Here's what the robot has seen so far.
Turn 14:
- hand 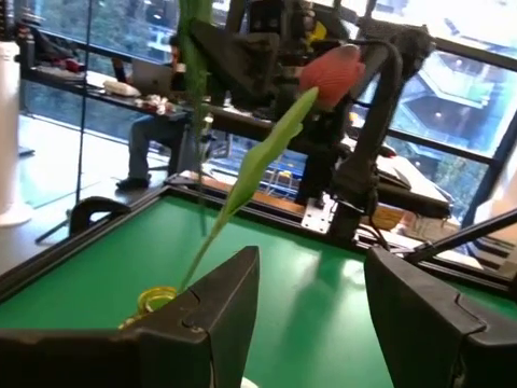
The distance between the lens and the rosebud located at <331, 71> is 0.29 m.
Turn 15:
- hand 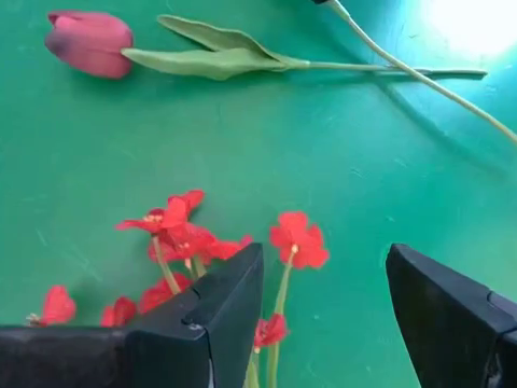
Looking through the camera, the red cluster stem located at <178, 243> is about 0.20 m away.
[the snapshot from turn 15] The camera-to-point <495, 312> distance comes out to 0.06 m.
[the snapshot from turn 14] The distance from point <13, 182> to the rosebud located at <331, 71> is 2.30 m.
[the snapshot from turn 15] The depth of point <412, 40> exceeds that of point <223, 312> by 0.22 m.
